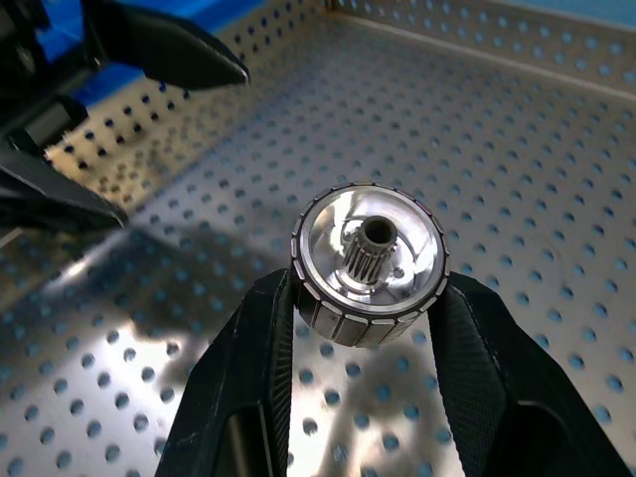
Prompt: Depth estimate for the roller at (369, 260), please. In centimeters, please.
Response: 8.7 cm.

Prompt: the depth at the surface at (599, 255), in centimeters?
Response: 19.0 cm.

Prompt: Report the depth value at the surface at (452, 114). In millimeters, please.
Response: 264 mm.

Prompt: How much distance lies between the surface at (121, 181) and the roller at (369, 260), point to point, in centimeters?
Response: 21.6 cm.

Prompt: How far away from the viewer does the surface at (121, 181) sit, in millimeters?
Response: 250 mm.

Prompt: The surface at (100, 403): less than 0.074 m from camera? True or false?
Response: False.

